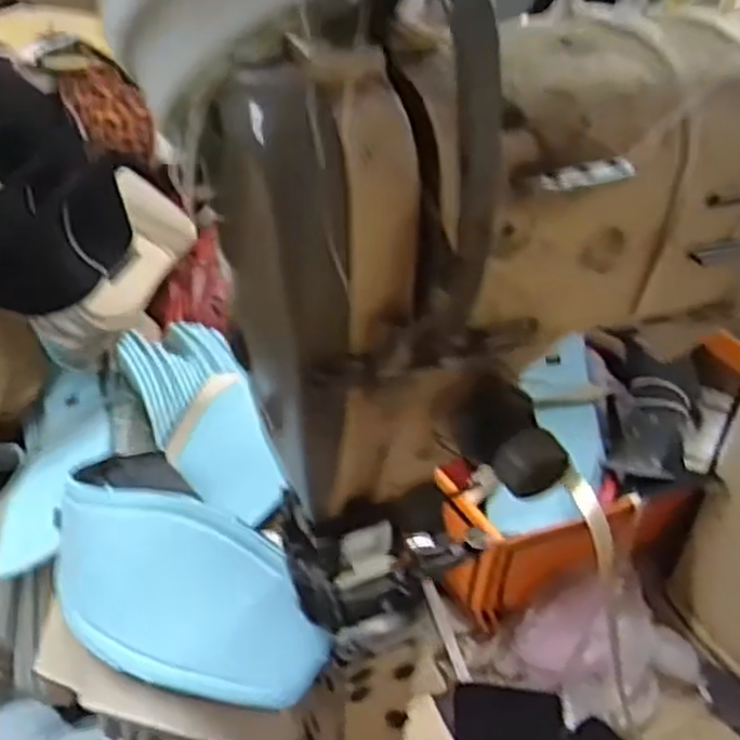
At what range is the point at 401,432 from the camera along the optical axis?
250 millimetres

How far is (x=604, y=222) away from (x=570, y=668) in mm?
370

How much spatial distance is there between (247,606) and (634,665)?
0.291 m

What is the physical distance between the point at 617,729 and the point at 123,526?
325 mm

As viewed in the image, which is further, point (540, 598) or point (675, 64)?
point (540, 598)

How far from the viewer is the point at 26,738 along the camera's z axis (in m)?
0.468

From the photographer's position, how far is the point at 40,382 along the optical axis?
56.1cm

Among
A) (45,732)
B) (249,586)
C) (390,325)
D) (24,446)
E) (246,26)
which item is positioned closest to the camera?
(246,26)

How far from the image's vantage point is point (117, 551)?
360 mm

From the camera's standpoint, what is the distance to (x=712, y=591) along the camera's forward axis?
0.522 meters

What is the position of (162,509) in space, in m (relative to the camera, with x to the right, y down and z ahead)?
(-0.096, 0.064, 0.364)

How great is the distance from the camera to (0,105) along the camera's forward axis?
480 millimetres

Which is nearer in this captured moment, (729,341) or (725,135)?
(725,135)

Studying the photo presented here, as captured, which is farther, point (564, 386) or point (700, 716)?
point (564, 386)

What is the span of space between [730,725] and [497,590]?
0.159m

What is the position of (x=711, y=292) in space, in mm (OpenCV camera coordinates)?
(108, -25, 258)

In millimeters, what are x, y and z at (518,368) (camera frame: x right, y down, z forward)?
(44, -1, 241)

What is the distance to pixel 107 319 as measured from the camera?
1.690 ft

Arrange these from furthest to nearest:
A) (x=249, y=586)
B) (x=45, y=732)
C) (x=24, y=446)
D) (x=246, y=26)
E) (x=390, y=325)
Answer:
(x=24, y=446) > (x=45, y=732) > (x=249, y=586) > (x=390, y=325) > (x=246, y=26)

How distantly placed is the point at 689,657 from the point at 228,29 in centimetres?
48.2

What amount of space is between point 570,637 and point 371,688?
0.203 meters

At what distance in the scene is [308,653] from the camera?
0.326m

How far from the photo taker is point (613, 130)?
20.9 centimetres
